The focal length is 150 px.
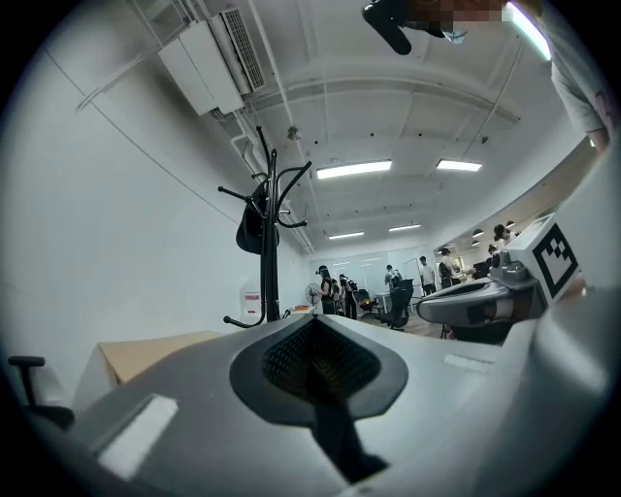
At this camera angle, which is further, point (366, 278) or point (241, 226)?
point (366, 278)

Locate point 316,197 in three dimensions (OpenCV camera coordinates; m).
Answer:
(0.144, -1.349, 3.940)

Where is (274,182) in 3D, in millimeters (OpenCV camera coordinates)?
(-140, -240, 512)

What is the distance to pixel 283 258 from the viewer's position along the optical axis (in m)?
3.638

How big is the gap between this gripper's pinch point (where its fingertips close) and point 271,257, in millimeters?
343

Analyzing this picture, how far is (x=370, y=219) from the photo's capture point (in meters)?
4.969

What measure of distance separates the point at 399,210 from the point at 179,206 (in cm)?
585.2

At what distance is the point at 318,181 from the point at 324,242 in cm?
247.2

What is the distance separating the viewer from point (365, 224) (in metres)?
5.277

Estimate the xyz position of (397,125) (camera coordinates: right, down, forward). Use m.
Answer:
(1.485, -2.091, 1.890)

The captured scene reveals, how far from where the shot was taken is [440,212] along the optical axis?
451.9cm

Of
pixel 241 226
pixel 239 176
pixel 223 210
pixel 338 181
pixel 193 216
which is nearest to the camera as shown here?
pixel 241 226

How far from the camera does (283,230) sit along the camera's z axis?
3883 millimetres

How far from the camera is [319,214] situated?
15.818 feet

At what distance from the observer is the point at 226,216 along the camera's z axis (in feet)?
5.675

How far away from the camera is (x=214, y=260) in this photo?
147.3cm

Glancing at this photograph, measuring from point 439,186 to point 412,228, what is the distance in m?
1.989

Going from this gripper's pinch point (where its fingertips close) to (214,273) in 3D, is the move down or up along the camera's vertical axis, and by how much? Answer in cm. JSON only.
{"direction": "down", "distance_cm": 24.9}

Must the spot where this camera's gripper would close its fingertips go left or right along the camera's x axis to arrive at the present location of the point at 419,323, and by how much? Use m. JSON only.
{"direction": "right", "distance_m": 2.617}

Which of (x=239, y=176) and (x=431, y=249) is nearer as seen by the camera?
(x=239, y=176)

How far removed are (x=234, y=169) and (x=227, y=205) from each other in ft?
2.038

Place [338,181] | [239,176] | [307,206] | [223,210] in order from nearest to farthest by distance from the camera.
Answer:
[223,210]
[239,176]
[338,181]
[307,206]

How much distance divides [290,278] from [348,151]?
334.1 centimetres

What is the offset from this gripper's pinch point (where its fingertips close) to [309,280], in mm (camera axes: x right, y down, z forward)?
(-99, 1155, 4996)

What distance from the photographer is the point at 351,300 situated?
4023 millimetres

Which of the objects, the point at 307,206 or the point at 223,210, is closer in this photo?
the point at 223,210

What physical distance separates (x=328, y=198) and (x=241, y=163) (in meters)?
2.571
